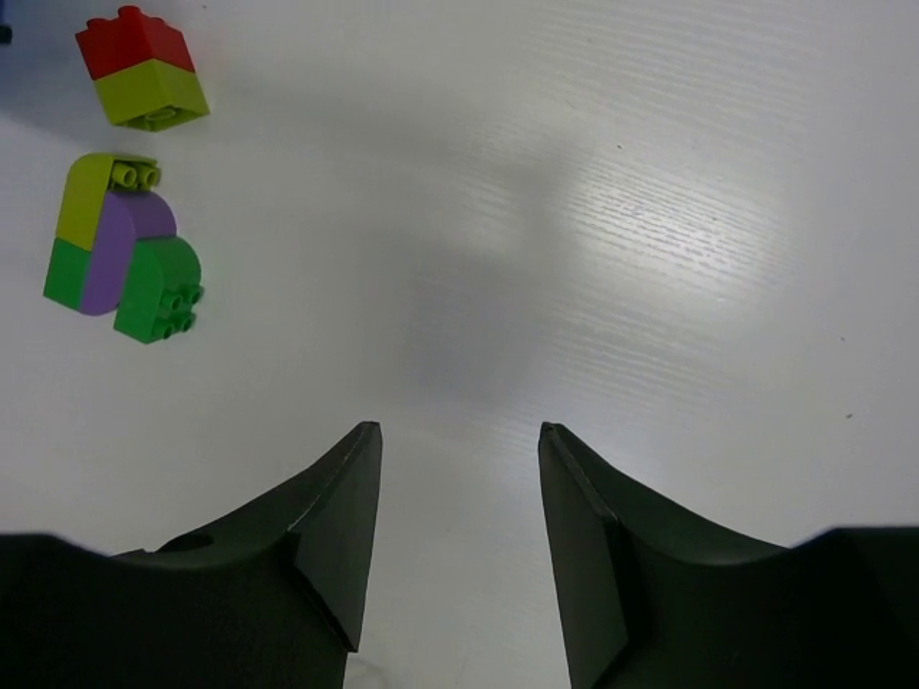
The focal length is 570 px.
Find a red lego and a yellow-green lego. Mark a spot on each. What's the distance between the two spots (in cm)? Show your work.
Red lego: pixel (132, 39), depth ~ 23.9 cm
Yellow-green lego: pixel (96, 172), depth ~ 25.5 cm
Offset in the image plane ~ 5.8 cm
Depth offset = 25.5 - 23.9 = 1.6 cm
Straight-line distance = sqrt(offset in the image plane**2 + depth offset**2) = sqrt(5.8**2 + 1.6**2) = 6.0 cm
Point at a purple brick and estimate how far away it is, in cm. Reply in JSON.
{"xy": [135, 216], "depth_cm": 26.1}
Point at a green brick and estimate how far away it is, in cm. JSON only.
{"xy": [68, 264], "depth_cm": 26.9}
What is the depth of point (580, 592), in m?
0.097
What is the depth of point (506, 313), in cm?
28.1
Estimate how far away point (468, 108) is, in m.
0.257
